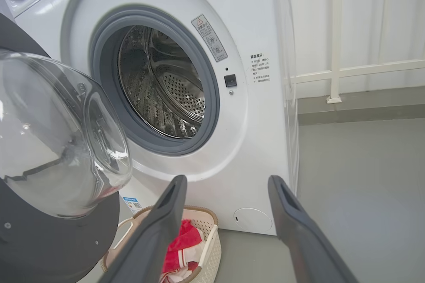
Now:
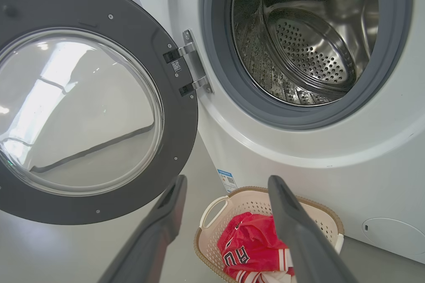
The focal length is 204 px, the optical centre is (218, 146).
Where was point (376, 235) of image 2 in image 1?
[244, 223]
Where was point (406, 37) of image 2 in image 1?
[218, 98]
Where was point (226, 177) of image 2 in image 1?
[132, 203]
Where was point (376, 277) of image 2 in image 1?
[248, 254]
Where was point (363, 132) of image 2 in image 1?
[215, 152]
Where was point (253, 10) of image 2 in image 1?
[142, 64]
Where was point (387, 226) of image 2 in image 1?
[246, 214]
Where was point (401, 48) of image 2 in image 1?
[218, 103]
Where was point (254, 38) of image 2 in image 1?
[146, 86]
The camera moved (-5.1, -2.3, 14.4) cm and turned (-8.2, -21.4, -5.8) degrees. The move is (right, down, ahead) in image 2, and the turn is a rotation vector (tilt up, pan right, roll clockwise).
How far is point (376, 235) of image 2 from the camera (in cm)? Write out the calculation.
Same point in image 1: (244, 223)
Lens distortion: too large to triangulate
Estimated depth ~ 38.9 cm
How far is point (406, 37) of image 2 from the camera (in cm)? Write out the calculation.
Same point in image 1: (218, 98)
Lens distortion: too large to triangulate
Estimated depth ~ 21.5 cm
